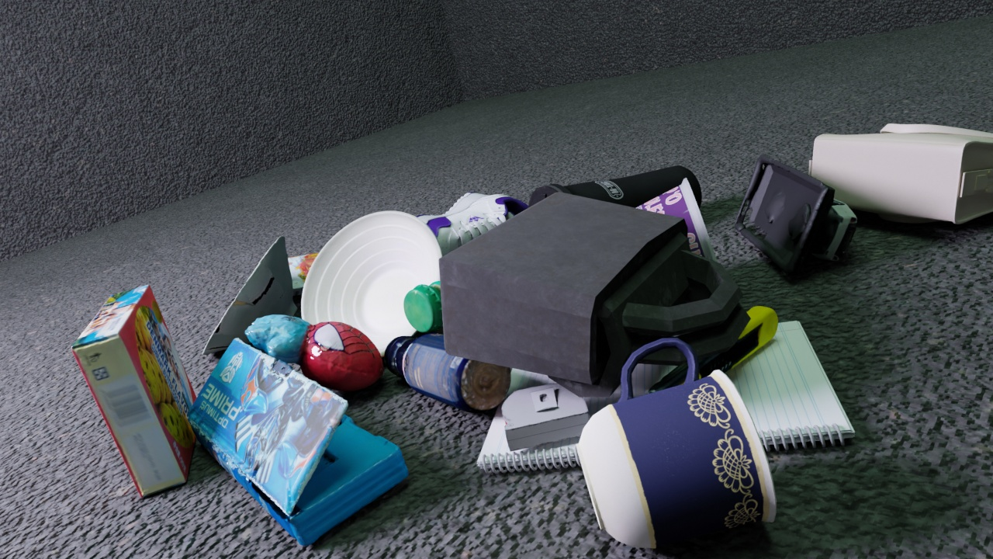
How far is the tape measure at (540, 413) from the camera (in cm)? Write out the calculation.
Edge pixels: (504, 422), (587, 407)
Actual span: about 6.1 cm
Span in pixels = sqrt((587 - 504)^2 + (422 - 407)^2) = 84 px
Focal length: about 710 px
Distance from the camera = focal length * actual span / span in pixels = 710 * 6.1 / 84 = 51.6 cm
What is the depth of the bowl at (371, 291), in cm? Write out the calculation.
Edge pixels: (404, 212), (349, 324)
Actual span: about 13.7 cm
Span in pixels = sqrt((404 - 349)^2 + (324 - 212)^2) = 125 px
Distance from the camera = focal length * actual span / span in pixels = 710 * 13.7 / 125 = 77.8 cm
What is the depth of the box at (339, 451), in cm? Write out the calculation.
Edge pixels: (225, 350), (374, 500)
Actual span: about 17.0 cm
Span in pixels = sqrt((374 - 225)^2 + (500 - 350)^2) = 211 px
Distance from the camera = focal length * actual span / span in pixels = 710 * 17.0 / 211 = 57.2 cm
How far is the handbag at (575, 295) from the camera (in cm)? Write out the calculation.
Edge pixels: (439, 264), (742, 331)
Actual span: about 24.2 cm
Span in pixels = sqrt((742 - 439)^2 + (331 - 264)^2) = 310 px
Distance from the camera = focal length * actual span / span in pixels = 710 * 24.2 / 310 = 55.4 cm
